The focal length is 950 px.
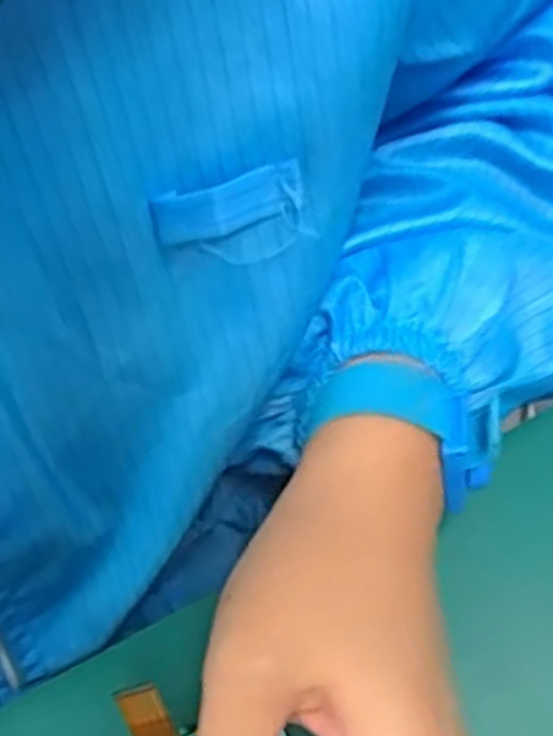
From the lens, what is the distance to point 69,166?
9.31 inches

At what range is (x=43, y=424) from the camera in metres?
0.262

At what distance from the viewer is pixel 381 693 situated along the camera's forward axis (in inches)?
8.68

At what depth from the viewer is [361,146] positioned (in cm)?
25.7

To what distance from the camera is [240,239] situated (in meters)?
0.257

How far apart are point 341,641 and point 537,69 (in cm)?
21.0

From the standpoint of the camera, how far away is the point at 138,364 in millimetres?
270

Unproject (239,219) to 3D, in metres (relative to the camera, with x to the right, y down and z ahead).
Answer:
(-0.010, -0.037, 0.253)

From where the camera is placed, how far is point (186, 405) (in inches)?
11.16

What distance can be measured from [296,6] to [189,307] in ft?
0.259

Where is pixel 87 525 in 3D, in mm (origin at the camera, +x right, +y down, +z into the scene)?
(-60, 50, 293)

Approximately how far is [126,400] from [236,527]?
0.170 meters

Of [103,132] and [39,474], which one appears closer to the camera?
[103,132]

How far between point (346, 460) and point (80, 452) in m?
0.079

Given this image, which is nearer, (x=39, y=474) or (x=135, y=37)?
(x=135, y=37)

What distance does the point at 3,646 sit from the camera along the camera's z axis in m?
0.320

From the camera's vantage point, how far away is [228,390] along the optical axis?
0.283 meters

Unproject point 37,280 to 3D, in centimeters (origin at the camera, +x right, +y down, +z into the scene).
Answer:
(-6.1, -2.1, 24.5)

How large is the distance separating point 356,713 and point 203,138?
0.477ft
